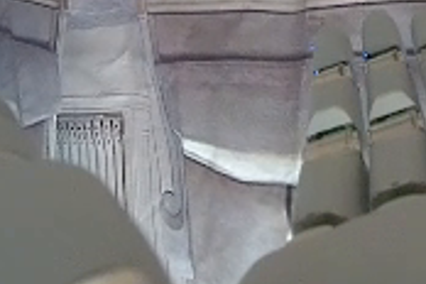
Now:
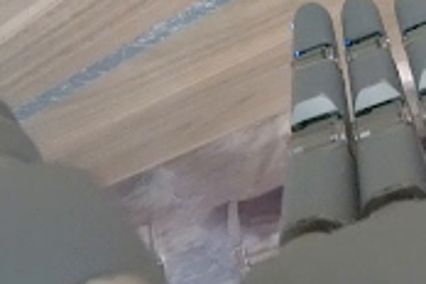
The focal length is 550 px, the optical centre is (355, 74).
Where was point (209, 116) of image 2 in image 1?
out of view
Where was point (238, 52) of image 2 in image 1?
out of view
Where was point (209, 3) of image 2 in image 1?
out of view
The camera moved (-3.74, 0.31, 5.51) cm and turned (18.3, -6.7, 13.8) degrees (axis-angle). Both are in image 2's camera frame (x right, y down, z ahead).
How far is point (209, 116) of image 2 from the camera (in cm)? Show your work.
In image 1: out of view, so can't triangulate
Depth ~ 56.4 cm
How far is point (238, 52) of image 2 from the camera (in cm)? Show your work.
In image 1: out of view, so can't triangulate
Depth ~ 43.2 cm
